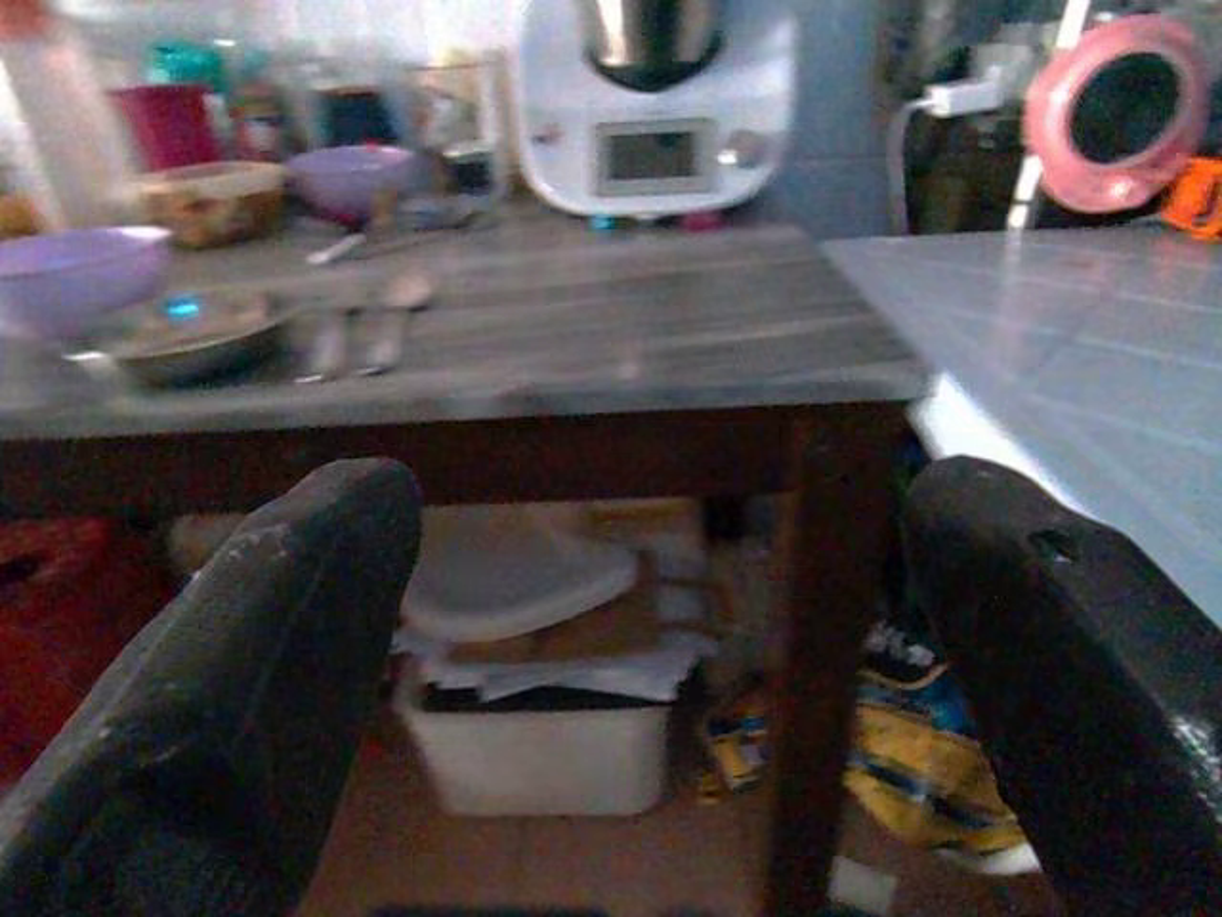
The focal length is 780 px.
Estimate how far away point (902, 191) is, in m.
0.863
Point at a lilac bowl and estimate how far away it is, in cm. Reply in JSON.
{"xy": [340, 180], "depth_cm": 82.7}
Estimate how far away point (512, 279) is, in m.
0.615
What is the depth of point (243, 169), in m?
0.818
